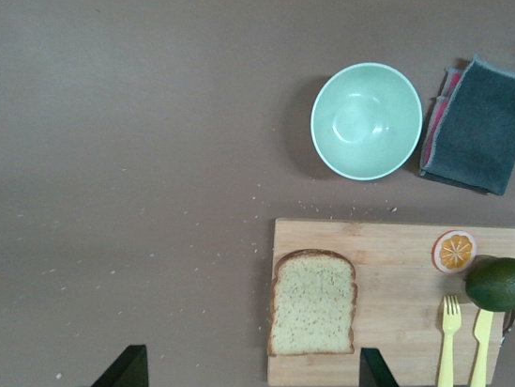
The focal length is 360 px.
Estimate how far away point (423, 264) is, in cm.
46.8
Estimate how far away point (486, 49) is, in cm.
42.1
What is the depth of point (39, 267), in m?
0.451
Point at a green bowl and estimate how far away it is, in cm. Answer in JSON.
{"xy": [367, 110], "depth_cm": 41.4}
